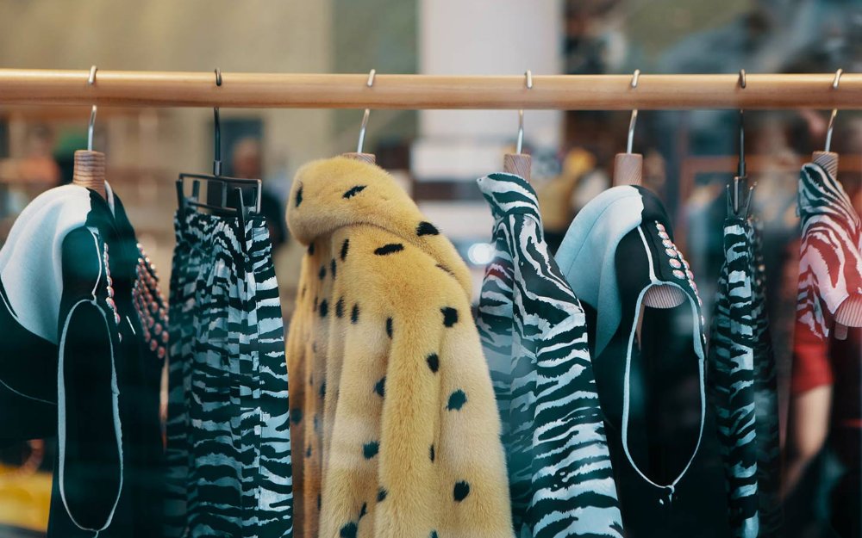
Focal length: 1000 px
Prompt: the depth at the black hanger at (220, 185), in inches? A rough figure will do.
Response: 55 in.

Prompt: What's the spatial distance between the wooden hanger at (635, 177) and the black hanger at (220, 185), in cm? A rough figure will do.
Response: 59 cm.

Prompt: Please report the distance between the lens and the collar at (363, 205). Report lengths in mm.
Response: 1326 mm.

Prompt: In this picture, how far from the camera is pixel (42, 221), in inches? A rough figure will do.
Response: 53 in.

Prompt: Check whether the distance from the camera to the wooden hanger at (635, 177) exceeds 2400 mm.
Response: Nope.

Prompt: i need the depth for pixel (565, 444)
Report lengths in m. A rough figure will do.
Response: 1.25 m.

